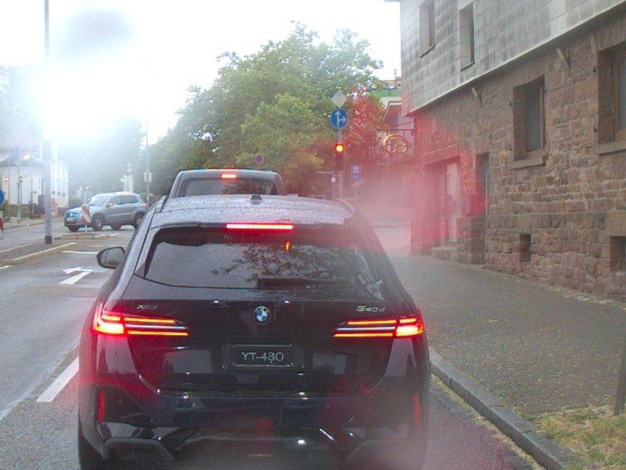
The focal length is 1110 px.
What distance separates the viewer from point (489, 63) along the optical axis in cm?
1992

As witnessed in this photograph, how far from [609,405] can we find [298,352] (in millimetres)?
3173

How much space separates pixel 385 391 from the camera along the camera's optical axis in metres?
5.39

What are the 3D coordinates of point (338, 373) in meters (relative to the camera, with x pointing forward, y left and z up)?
(5.31, -0.12, -0.62)

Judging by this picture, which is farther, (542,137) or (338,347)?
(542,137)

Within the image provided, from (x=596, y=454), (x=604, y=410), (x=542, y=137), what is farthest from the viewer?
(x=542, y=137)

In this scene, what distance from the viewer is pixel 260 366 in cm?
527

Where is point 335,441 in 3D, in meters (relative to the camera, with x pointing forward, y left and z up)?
(5.32, -0.10, -0.93)

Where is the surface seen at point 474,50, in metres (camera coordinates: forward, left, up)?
(21.63, -3.13, 3.42)

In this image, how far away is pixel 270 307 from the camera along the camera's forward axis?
5.25m

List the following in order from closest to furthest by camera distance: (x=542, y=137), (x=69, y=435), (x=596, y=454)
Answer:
(x=69, y=435) → (x=596, y=454) → (x=542, y=137)

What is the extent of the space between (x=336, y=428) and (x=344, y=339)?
1.34 ft

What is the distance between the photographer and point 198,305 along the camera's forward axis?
5.28 m

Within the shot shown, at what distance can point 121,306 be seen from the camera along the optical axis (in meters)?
5.28

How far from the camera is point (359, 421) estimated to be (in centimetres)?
527

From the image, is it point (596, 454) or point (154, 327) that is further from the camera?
point (596, 454)

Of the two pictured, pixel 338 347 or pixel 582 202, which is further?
pixel 582 202

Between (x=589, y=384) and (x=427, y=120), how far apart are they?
58.6ft

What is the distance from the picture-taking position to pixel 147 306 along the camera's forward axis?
207 inches

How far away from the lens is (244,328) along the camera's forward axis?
208 inches

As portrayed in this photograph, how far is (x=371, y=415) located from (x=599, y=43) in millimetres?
11121

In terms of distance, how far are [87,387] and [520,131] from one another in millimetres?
14975

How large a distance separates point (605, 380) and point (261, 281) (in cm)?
429
